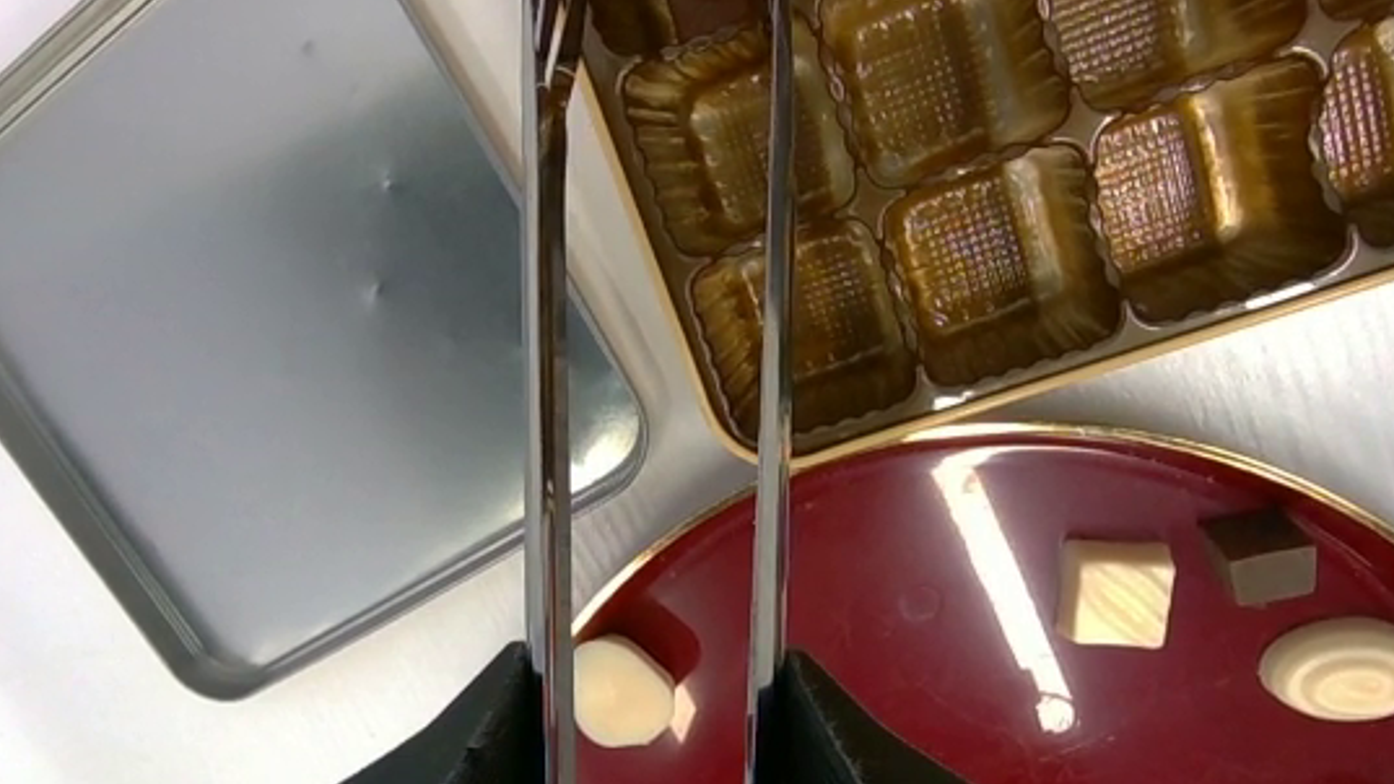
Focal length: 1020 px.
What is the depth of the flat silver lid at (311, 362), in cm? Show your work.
Actual span ≈ 18.9 cm
Opposite edges: (69, 14), (461, 577)
Span in the image = √((461 - 69)² + (577 - 14)²) = 686 px
Depth = focal length · actual span / span in the image = 1020 · 18.9 / 686 = 28.1 cm
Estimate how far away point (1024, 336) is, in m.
0.235
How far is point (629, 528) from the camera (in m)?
0.300
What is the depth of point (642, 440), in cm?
28.9
